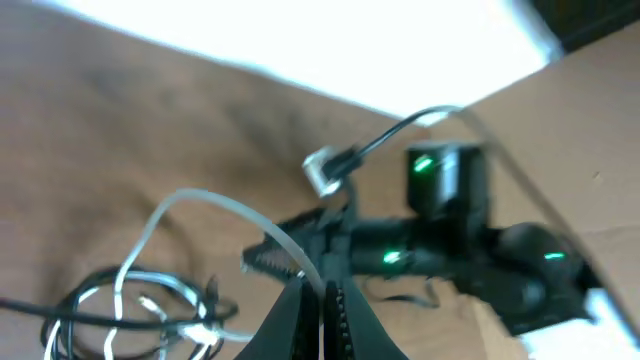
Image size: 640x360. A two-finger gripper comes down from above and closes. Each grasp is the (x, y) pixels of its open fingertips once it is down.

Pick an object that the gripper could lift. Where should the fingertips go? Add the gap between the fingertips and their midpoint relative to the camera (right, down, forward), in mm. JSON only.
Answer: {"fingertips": [[159, 194], [174, 217]], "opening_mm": 37, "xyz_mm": [-216, 35, 448]}

